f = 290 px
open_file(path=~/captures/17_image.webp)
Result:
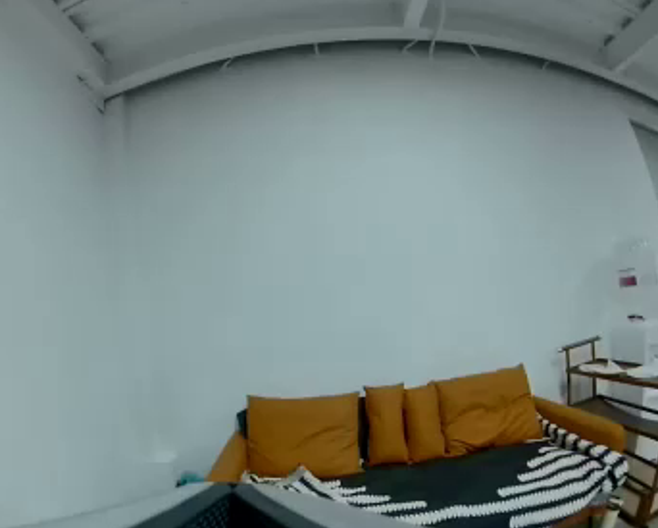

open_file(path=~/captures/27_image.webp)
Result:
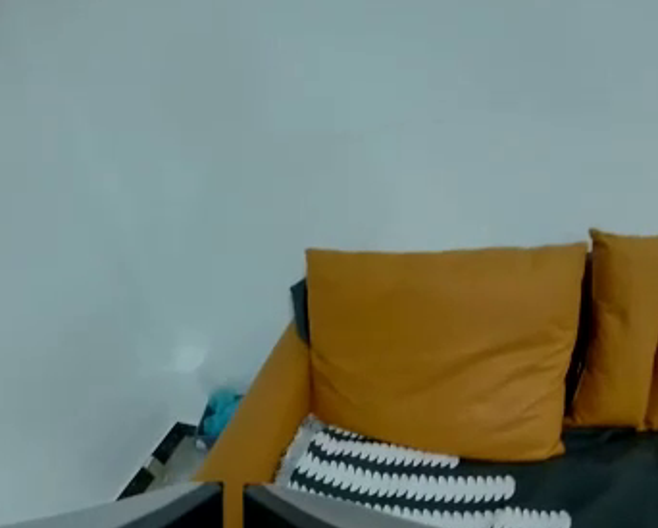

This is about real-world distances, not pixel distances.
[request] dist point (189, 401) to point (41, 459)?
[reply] 0.57m
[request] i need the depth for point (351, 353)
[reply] 0.55m
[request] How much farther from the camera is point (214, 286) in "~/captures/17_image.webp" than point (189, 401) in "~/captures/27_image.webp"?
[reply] 0.48m
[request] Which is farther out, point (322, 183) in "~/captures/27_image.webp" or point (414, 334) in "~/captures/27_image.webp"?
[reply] point (322, 183) in "~/captures/27_image.webp"
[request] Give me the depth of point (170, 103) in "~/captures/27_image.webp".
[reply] 0.63m
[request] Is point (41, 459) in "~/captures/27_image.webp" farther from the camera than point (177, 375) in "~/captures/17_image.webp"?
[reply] no
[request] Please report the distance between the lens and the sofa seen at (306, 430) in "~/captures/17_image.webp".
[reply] 1.14m
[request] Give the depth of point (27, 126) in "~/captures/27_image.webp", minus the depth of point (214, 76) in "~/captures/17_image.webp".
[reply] -1.07m
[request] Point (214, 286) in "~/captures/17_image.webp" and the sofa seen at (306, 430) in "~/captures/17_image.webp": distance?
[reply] 0.84m
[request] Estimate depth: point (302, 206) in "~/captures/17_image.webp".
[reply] 1.54m
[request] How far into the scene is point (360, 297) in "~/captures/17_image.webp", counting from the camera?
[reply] 1.48m
